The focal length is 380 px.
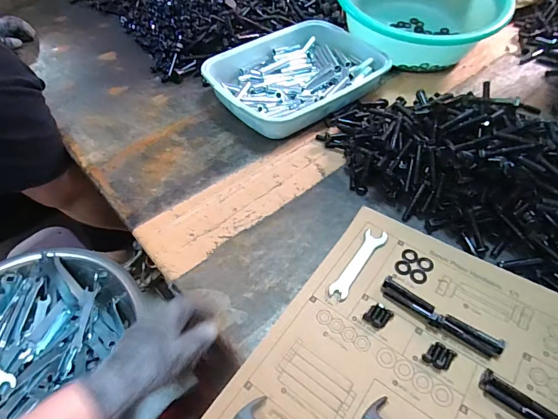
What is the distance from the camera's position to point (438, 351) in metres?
0.390

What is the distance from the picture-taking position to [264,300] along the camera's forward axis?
469mm

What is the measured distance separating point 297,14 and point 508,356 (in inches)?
34.61

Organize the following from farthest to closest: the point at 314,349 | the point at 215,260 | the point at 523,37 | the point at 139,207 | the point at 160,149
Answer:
the point at 523,37 → the point at 160,149 → the point at 139,207 → the point at 215,260 → the point at 314,349

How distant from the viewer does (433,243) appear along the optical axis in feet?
1.585

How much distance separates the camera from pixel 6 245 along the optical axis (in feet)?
3.062

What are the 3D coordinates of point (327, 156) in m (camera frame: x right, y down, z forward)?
(0.082, -0.089, 0.637)

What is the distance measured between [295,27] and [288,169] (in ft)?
1.292

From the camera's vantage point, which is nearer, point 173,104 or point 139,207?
point 139,207

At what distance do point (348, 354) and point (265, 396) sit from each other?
0.095m

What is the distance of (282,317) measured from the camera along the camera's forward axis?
0.420m

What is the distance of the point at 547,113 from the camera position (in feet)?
2.331

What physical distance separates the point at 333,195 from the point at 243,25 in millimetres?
483

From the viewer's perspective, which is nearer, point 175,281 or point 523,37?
point 175,281

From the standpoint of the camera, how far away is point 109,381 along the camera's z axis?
307 mm

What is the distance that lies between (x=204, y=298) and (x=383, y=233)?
243 mm

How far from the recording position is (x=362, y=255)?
47.1cm

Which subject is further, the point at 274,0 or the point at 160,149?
the point at 274,0

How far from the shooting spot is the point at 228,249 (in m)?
0.514

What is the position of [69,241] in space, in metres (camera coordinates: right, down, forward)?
(-0.881, 0.136, 1.587)

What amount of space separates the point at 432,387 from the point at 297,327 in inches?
5.72

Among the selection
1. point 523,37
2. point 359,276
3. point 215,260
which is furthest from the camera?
point 523,37

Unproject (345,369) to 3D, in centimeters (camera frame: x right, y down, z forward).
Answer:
(6.8, 16.4, 38.7)
